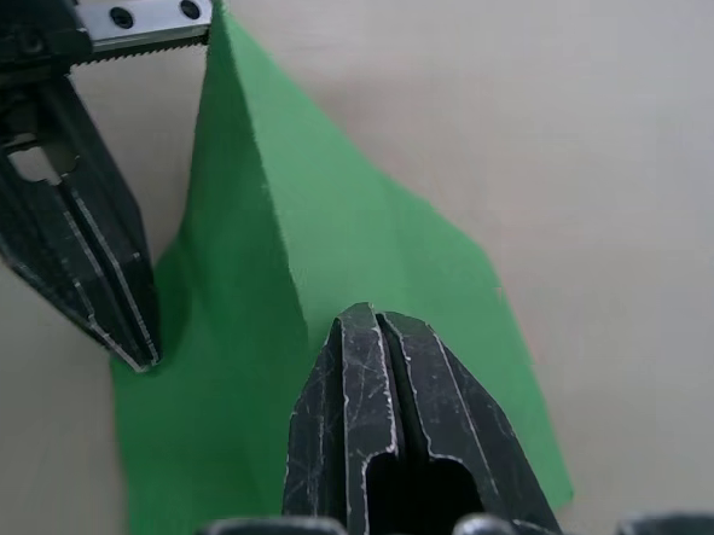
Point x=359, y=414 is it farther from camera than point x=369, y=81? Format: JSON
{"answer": false}
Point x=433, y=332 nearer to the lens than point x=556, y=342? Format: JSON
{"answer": true}
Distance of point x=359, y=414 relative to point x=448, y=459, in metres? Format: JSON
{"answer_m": 0.012}
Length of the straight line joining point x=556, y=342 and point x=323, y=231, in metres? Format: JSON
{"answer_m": 0.078}
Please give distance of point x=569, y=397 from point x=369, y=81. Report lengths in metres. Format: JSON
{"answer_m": 0.121}
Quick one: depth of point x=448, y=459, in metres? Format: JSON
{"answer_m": 0.057}
